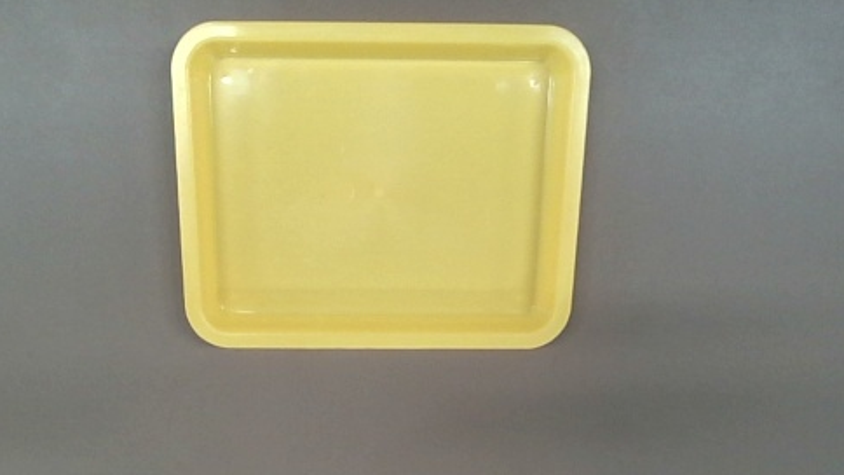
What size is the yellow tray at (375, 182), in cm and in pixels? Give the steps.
Actual span ~ 33.3 cm
Edge pixels: (178, 185), (581, 185)
Apparent span = 581 - 178 = 403 px
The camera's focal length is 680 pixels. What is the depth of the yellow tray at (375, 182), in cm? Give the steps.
Distance from the camera = focal length * actual span / apparent span = 680 * 33.3 / 403 = 56.2 cm
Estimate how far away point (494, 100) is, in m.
0.565
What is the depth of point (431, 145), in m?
0.575
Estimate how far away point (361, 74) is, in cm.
55.9
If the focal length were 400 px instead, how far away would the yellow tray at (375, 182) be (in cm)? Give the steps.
Distance from the camera = focal length * actual span / apparent span = 400 * 33.3 / 403 = 33.1 cm
